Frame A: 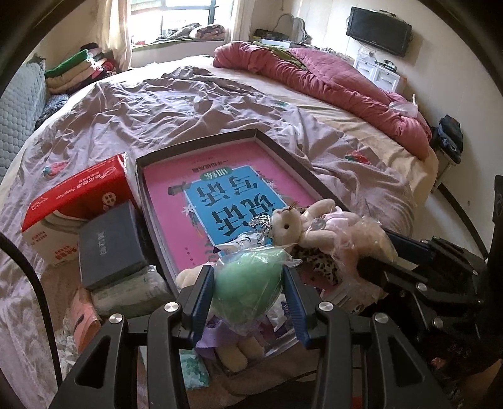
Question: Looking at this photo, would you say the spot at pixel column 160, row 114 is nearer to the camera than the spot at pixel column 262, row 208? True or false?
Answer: false

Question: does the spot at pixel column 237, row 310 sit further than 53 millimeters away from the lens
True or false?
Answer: true

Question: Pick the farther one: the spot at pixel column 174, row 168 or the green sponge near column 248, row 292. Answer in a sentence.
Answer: I'd go with the spot at pixel column 174, row 168.

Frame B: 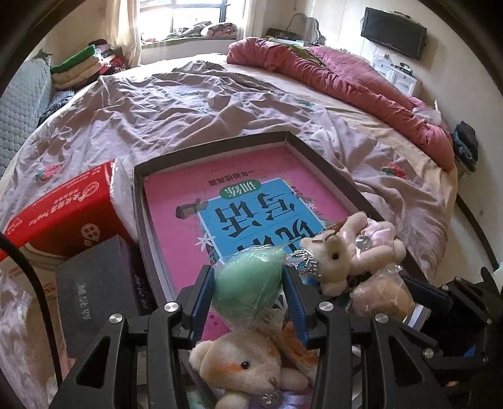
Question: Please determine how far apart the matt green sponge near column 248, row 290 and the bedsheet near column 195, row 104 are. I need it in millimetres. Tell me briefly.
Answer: About 457 millimeters, straight-line.

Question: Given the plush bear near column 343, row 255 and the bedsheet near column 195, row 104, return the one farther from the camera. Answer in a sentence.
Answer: The more distant is the bedsheet.

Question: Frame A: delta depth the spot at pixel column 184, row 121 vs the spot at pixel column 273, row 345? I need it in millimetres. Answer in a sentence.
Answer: The spot at pixel column 184, row 121 is 232 millimeters farther back.

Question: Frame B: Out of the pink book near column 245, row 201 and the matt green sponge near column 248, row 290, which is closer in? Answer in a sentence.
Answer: Pretty sure it's the matt green sponge.

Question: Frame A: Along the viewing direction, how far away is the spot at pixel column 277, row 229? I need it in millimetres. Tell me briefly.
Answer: Looks like 194 millimeters.

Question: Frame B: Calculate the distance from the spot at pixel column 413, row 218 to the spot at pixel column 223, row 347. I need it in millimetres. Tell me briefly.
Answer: Estimated: 327 millimeters.

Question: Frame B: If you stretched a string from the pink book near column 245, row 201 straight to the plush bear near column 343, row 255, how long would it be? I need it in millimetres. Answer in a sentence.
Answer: I'd say 119 millimeters.

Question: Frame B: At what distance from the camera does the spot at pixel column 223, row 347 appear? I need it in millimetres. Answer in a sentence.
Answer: I'd estimate 98 millimeters.

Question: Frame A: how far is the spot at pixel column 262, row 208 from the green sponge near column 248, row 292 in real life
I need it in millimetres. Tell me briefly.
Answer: About 165 millimeters.

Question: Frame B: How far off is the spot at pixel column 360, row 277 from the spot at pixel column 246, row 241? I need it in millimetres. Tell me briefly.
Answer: ~106 millimeters

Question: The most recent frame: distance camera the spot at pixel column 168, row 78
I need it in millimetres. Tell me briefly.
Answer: Roughly 536 millimeters.

